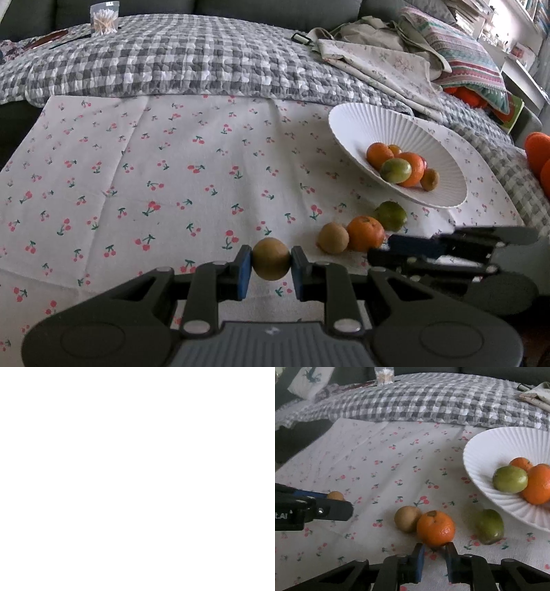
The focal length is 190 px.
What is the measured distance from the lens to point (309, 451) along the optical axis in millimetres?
424

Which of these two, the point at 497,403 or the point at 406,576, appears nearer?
the point at 406,576

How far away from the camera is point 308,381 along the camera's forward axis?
109.1cm

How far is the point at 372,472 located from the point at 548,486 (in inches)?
9.54

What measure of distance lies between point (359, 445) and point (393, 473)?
0.152 metres

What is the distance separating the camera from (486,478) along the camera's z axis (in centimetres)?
19.3

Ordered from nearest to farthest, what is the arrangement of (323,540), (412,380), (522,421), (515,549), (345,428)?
(515,549)
(323,540)
(522,421)
(345,428)
(412,380)

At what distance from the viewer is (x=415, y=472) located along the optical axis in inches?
10.45

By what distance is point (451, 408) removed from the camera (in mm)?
383

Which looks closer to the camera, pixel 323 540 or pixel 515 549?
pixel 515 549

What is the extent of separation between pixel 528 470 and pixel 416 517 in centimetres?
12.8

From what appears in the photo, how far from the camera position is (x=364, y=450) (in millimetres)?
359

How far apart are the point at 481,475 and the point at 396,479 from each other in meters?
0.117

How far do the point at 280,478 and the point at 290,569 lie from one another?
25.7 centimetres

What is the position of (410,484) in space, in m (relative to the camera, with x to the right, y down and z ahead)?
(-0.003, 0.007, 0.248)

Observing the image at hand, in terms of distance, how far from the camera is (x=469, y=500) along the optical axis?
209mm

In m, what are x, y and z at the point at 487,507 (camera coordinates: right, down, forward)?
(0.083, 0.031, 0.197)

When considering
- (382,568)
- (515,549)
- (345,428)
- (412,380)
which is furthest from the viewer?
(412,380)

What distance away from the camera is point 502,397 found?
368 millimetres

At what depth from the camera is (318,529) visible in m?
0.211

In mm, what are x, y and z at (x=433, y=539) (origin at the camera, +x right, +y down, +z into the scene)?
(17, 51, 154)

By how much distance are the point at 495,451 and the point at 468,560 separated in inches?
7.58
